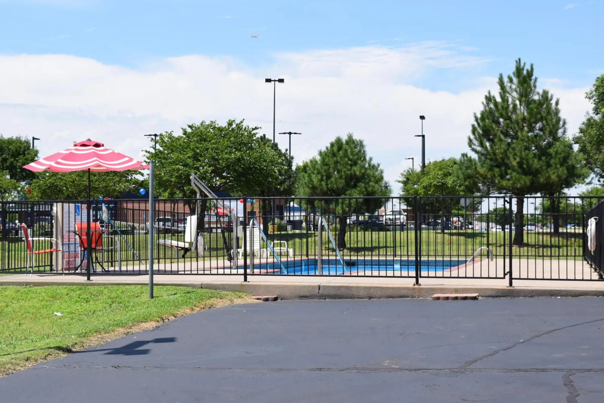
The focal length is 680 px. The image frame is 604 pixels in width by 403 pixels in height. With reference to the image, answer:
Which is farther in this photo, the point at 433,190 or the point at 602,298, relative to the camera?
the point at 433,190

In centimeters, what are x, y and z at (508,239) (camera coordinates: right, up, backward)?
(418, -77, -1369)

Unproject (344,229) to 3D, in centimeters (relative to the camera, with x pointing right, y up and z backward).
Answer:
(95, -61, -1496)

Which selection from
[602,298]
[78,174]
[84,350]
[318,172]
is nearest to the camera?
[84,350]

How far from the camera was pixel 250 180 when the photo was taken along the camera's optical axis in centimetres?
3544

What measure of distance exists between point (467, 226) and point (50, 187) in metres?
41.2

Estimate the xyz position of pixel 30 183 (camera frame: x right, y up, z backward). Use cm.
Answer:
(-2302, 155, -5753)

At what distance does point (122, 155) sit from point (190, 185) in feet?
58.1

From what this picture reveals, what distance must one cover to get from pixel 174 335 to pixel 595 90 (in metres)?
38.1

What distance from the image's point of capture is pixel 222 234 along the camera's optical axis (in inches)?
665

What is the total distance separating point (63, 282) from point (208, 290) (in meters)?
3.24

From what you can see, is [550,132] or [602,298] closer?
[602,298]

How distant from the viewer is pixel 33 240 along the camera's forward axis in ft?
51.7

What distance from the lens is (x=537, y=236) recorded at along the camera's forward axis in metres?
15.3

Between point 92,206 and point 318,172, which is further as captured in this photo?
point 318,172

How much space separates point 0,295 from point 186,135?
23.8 meters

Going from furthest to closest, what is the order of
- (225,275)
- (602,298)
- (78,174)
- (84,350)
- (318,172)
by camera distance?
(78,174) > (318,172) > (225,275) > (602,298) > (84,350)

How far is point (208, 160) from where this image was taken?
34.2m

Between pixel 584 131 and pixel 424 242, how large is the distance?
34293mm

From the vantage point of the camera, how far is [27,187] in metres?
54.4

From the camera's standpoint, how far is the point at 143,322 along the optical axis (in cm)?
1002

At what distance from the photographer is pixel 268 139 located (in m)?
51.1

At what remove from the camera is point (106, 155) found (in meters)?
16.1
